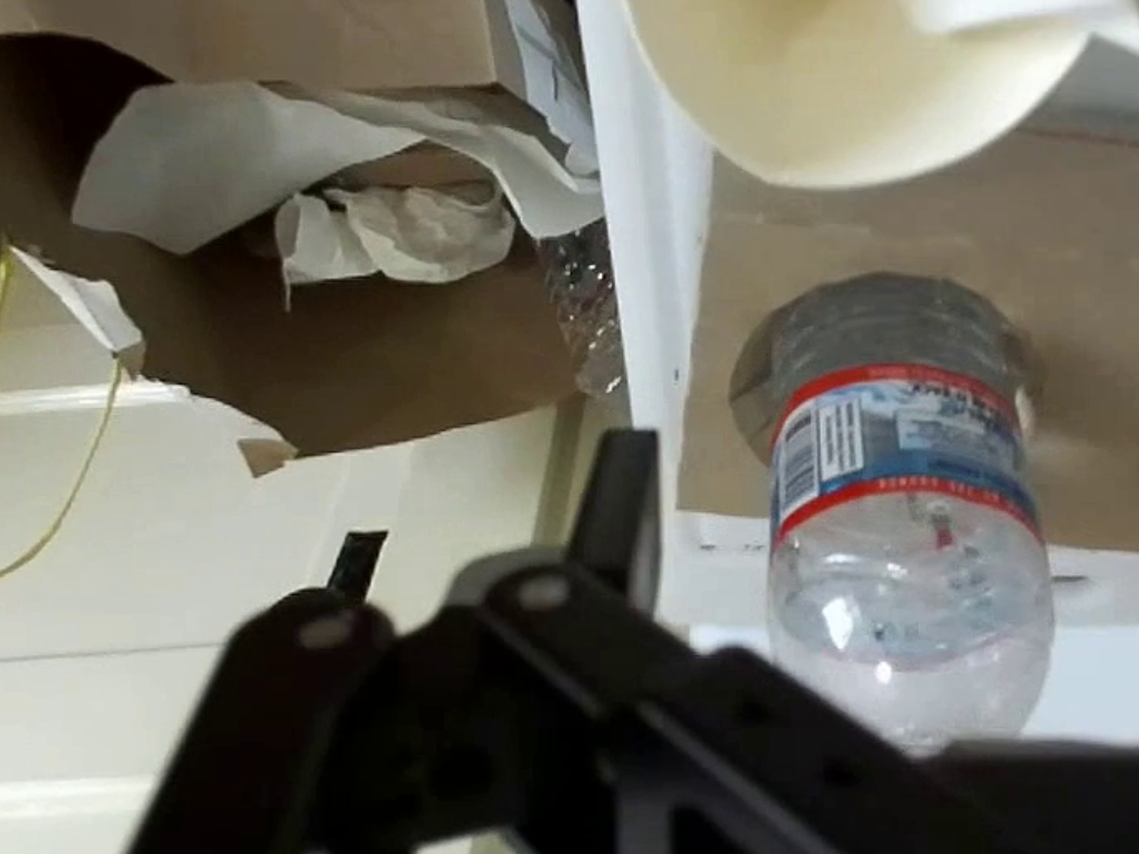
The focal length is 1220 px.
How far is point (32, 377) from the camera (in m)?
1.049
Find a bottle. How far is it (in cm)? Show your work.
Location: (909, 581)
Edges: (771, 512), (1035, 512)
Size in the image = 1035 − 771 = 264 px
True size ≈ 5.7 cm
Distance from the camera = focal length × true size / size in the image = 1220 × 5.7 / 264 = 26.3 cm
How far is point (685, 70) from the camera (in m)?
0.228
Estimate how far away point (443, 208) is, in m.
0.654
